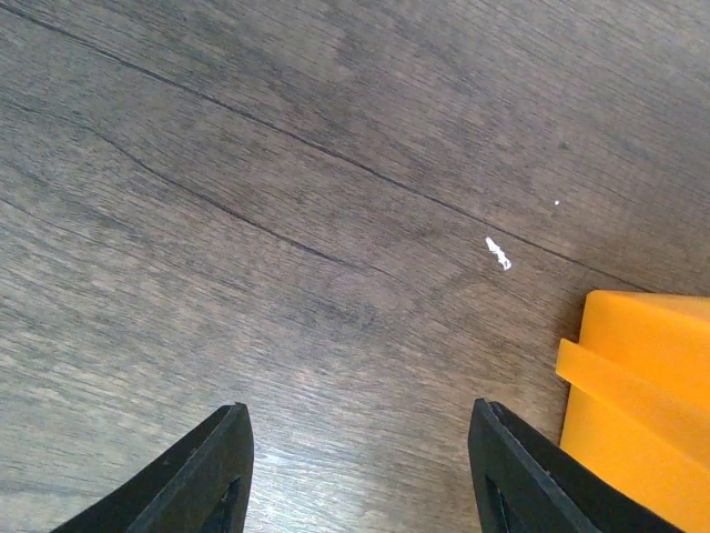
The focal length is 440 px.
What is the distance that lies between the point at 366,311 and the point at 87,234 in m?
0.094

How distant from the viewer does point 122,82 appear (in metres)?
0.129

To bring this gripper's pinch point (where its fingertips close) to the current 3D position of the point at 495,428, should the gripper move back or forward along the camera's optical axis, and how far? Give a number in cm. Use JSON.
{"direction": "back", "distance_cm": 1.7}

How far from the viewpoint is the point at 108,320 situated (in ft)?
0.460

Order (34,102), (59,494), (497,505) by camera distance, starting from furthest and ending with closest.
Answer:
(59,494) → (34,102) → (497,505)

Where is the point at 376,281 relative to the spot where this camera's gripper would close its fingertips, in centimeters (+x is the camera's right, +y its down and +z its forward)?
(0.5, -3.1, 5.9)

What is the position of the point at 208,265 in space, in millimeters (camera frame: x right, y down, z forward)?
(-50, -1, 143)

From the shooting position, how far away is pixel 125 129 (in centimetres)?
13.2

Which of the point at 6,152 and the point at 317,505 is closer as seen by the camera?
the point at 6,152

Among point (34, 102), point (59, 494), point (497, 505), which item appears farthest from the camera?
point (59, 494)

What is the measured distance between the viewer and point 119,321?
0.462 feet

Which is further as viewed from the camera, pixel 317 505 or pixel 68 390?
pixel 317 505

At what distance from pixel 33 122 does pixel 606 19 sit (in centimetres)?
19.1

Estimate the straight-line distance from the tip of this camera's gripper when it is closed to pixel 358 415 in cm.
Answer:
6.9

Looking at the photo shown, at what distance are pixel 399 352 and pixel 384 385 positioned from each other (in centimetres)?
1.4

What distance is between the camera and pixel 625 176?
16.4 cm

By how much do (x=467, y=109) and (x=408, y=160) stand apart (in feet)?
0.089

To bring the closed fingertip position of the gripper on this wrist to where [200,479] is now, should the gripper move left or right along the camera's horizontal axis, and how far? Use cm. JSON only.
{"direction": "left", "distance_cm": 2.5}

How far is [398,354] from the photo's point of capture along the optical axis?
160mm

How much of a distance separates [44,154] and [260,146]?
6.4 centimetres

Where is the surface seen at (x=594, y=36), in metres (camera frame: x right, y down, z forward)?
(0.083, -0.083, 0.152)

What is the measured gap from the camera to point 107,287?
13.8 centimetres

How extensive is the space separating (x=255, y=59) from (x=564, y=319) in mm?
145

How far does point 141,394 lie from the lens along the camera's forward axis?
0.146 m

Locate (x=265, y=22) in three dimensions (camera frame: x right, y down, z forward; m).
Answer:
(-0.029, -0.077, 0.133)

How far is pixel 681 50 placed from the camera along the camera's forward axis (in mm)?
159
